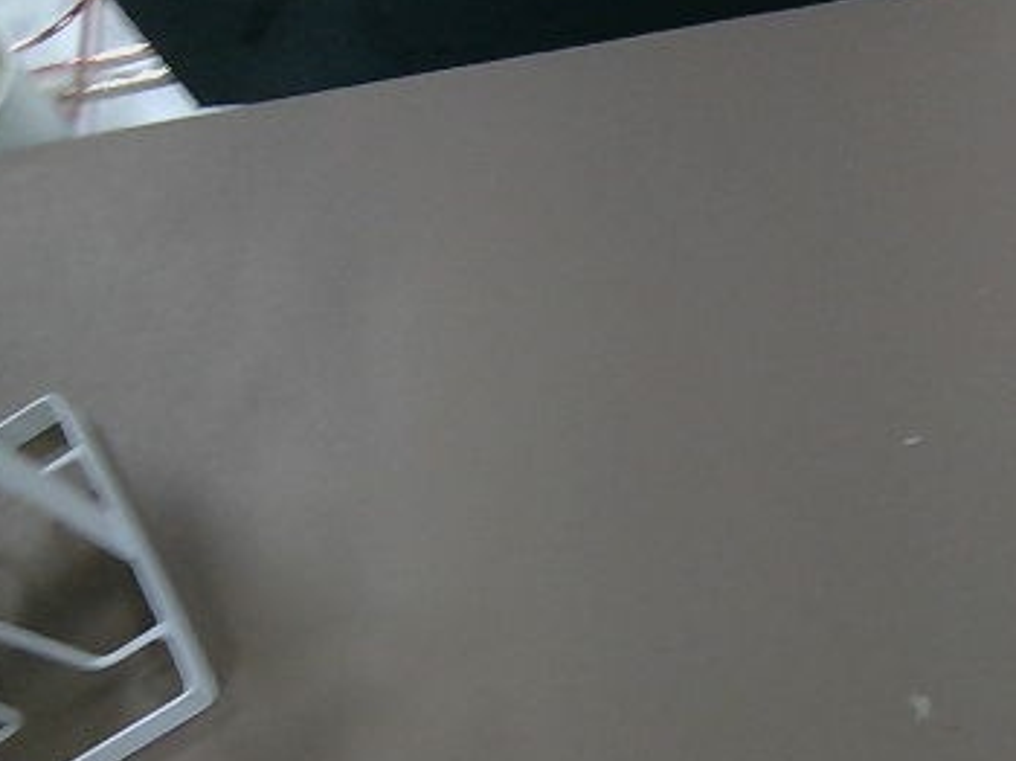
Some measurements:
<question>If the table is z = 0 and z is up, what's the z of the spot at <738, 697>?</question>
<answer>0.000 metres.</answer>
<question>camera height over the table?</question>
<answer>0.397 metres.</answer>
